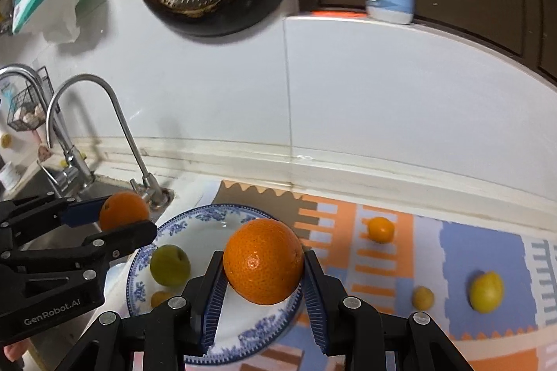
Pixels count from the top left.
For a two-finger grasp, how wide is the small orange fruit at (263, 255) in metres?
0.037 m
Which is further into the scene, the small orange fruit at (263, 255) or the yellow fruit at (380, 227)?
the yellow fruit
In terms of depth, which comes first from the camera: the faucet at (157, 196) or the plate at (248, 326)?
the plate
